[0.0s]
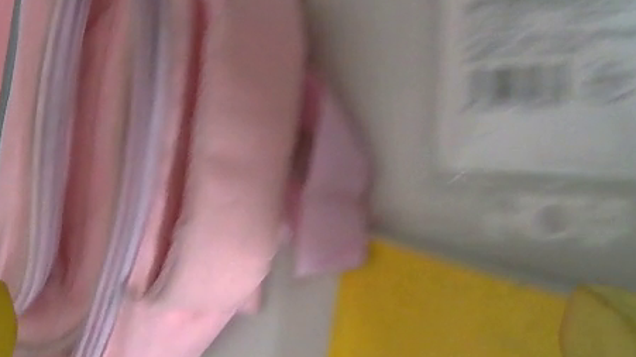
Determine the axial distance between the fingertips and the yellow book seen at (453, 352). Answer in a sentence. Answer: Along the tool axis, the yellow book seen at (453, 352) sits beyond the tool tip by 59 millimetres.
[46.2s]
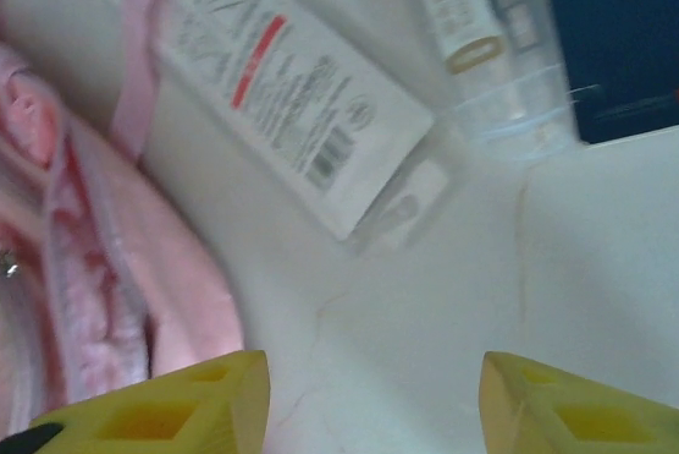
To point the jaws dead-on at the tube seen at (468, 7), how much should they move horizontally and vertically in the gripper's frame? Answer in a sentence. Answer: Before approaching the tube seen at (468, 7), the arm must first move 34 millimetres to the right and 57 millimetres up.
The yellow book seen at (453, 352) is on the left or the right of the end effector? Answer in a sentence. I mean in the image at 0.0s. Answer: Relative to the gripper, the yellow book seen at (453, 352) is on the right.
